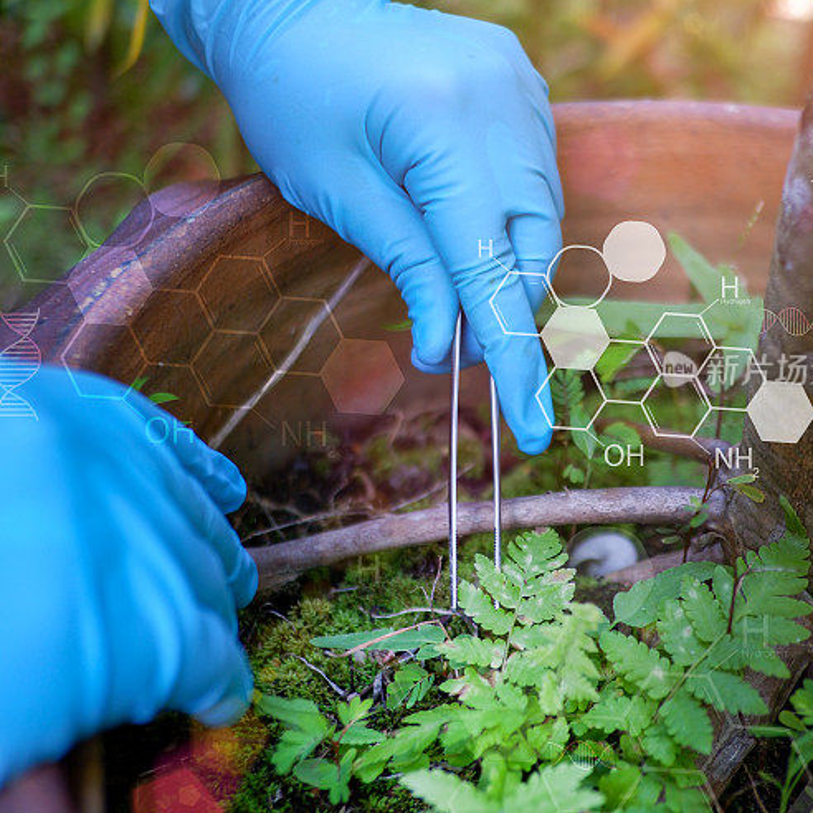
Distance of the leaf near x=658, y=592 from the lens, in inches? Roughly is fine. 9 in
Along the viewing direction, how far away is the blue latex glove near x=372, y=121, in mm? 305 mm
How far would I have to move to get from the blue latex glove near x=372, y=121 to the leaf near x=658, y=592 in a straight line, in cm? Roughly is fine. 17 cm
